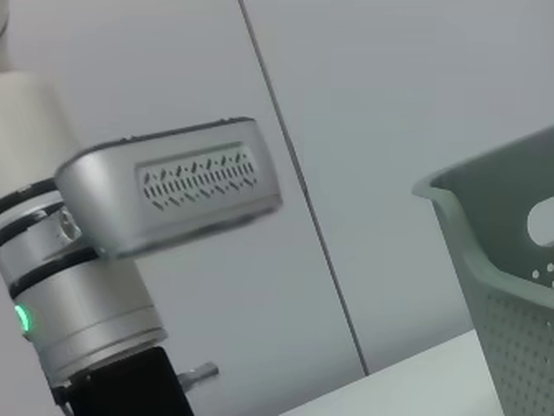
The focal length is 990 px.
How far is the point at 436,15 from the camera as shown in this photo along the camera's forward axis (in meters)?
0.86

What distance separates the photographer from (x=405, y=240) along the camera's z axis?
34.30 inches

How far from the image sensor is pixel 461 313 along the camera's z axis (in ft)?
2.92

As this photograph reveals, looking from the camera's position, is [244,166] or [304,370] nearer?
[244,166]

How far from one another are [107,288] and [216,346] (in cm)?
39.7

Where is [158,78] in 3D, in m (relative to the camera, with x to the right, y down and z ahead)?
(-0.094, -0.103, 0.812)

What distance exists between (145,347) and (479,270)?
0.16m

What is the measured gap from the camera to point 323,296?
85.9cm

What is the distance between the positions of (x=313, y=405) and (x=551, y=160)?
34.4 centimetres

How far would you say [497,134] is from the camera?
0.88m

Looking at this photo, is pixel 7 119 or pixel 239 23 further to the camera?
pixel 239 23

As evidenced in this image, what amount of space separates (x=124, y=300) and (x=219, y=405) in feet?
1.35

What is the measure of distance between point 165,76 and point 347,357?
0.29 metres

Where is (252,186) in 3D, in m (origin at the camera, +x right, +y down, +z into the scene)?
(-0.011, -0.009, 0.447)

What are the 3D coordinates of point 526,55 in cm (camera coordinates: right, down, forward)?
(22.0, -13.4, 87.7)

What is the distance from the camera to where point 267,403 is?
2.802 feet

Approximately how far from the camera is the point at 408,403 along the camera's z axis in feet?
2.48

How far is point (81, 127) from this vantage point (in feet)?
2.63

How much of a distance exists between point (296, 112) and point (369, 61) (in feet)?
0.25

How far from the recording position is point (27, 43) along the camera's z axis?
2.583 feet

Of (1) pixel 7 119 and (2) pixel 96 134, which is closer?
(1) pixel 7 119
